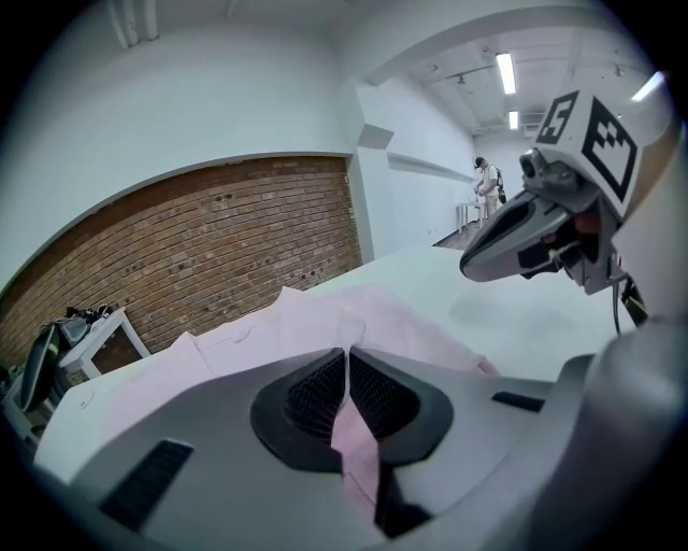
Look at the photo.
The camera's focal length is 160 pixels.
Need the farther of the pink cloth @ (355, 323) and point (263, 277) from the camera. Return JSON.
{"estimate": "point (263, 277)"}
Pick the nearer of point (466, 168) and point (456, 347). Return JSON.
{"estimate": "point (456, 347)"}
Give the depth of point (325, 182) relative to the camera. Measure in cm. Return JSON.
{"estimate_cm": 134}
